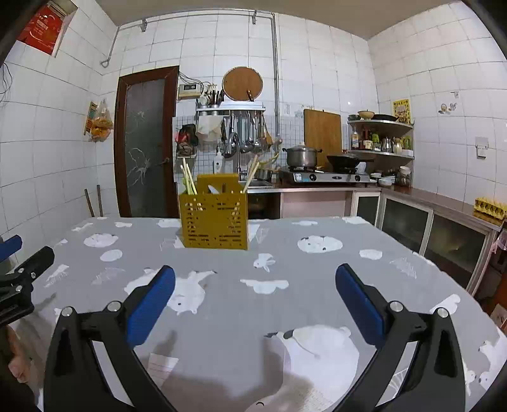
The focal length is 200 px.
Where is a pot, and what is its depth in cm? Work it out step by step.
Pixel: (300, 156)
Edge pixels: (301, 167), (302, 144)
Size in pixels = sqrt((302 - 301)^2 + (167 - 144)^2) = 23 px
True size ≈ 16.9 cm
Distance from the camera = focal length * true size / size in pixels = 200 * 16.9 / 23 = 147.0 cm
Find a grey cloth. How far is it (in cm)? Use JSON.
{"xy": [226, 368], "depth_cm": 15.1}
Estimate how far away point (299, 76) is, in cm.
157.7
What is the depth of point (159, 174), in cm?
160.9
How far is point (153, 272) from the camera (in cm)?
32.3
